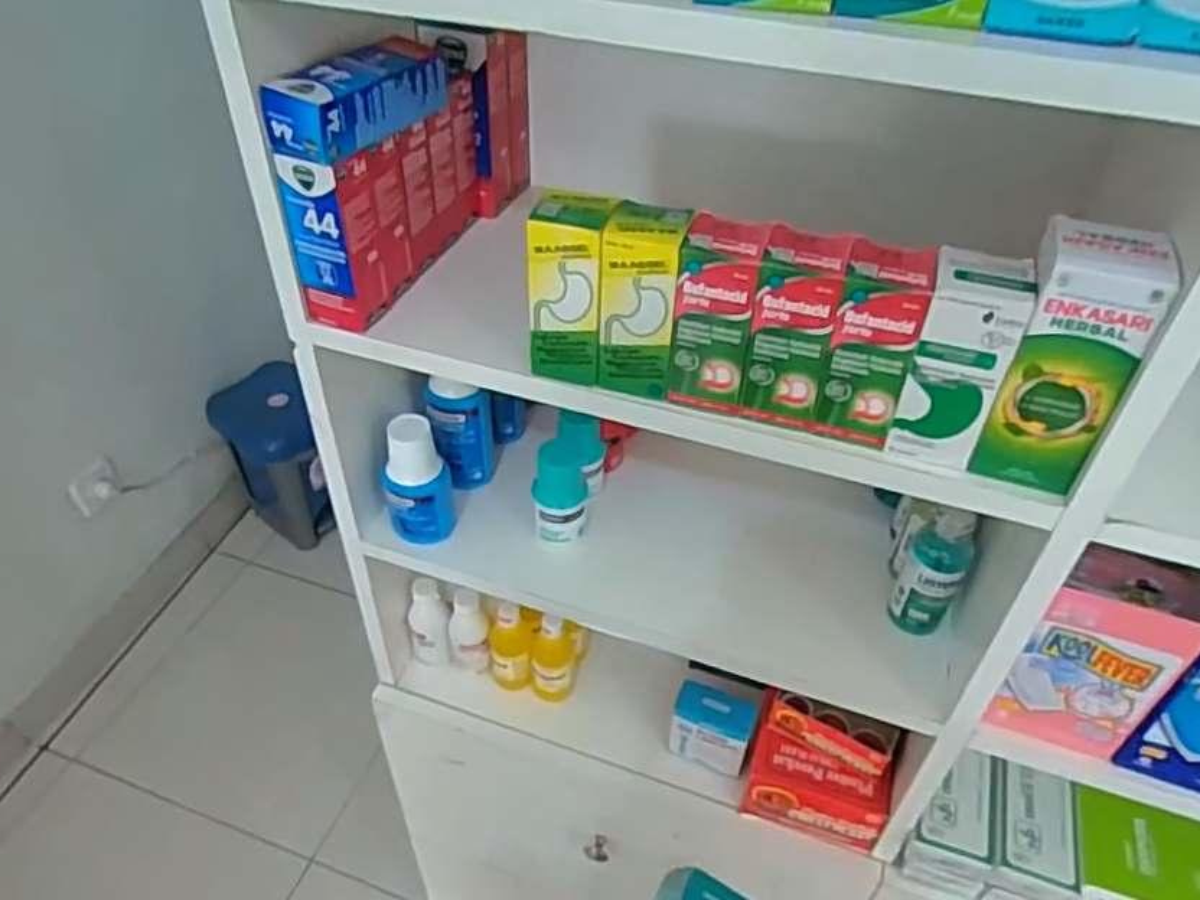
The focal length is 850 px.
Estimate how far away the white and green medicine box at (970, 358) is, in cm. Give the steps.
Edges: (993, 255), (934, 466)
True size ≈ 11.7 cm
Size in pixels = sqrt((993 - 934)^2 + (466 - 255)^2) = 219 px
Depth = focal length * true size / size in pixels = 850 * 11.7 / 219 = 45.4 cm
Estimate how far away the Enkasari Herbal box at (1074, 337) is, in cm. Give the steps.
Edges: (1124, 227), (1037, 489)
True size ≈ 14.2 cm
Size in pixels = sqrt((1124 - 1037)^2 + (489 - 227)^2) = 276 px
Depth = focal length * true size / size in pixels = 850 * 14.2 / 276 = 43.7 cm
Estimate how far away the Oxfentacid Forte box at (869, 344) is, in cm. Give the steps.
Edges: (897, 246), (851, 441)
True size ≈ 11.0 cm
Size in pixels = sqrt((897 - 851)^2 + (441 - 246)^2) = 200 px
Depth = focal length * true size / size in pixels = 850 * 11.0 / 200 = 46.8 cm
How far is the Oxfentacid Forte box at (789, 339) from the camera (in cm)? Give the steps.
Edges: (812, 232), (771, 423)
True size ≈ 11.0 cm
Size in pixels = sqrt((812 - 771)^2 + (423 - 232)^2) = 195 px
Depth = focal length * true size / size in pixels = 850 * 11.0 / 195 = 47.9 cm
